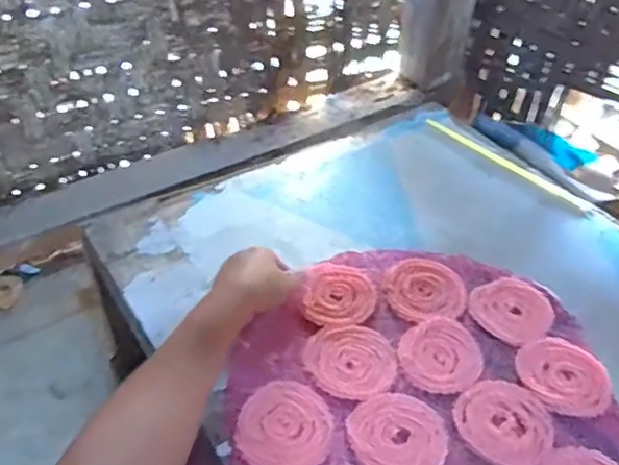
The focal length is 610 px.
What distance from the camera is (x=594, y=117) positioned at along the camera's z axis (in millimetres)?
1101

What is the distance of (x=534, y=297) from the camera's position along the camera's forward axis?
62.2 centimetres

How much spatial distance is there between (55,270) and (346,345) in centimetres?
56.0

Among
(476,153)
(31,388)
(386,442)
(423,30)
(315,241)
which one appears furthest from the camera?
(423,30)

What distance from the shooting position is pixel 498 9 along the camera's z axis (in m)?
1.01

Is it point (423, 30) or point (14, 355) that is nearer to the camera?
point (14, 355)

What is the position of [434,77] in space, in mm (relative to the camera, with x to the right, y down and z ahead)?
(222, -275, 1091)

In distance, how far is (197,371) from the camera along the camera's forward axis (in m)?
0.46

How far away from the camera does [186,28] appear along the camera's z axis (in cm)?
92.2

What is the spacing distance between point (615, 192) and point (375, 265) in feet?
1.75

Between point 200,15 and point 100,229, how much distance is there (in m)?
0.40

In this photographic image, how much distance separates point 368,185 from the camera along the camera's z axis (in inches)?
30.77

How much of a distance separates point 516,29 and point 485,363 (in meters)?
0.65

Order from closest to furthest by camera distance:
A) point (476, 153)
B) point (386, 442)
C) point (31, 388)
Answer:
point (386, 442) → point (476, 153) → point (31, 388)

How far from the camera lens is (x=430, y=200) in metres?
0.76

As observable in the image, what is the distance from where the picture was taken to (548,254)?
0.68 metres

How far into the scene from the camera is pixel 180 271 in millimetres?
642

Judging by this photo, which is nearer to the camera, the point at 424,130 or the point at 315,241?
the point at 315,241

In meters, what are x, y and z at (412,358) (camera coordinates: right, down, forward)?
(0.095, 0.116, 0.566)

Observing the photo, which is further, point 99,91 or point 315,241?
point 99,91

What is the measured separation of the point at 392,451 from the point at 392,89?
2.470 ft

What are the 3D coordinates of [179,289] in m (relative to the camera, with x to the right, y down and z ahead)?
(-0.135, 0.059, 0.637)

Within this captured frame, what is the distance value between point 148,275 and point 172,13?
456 mm
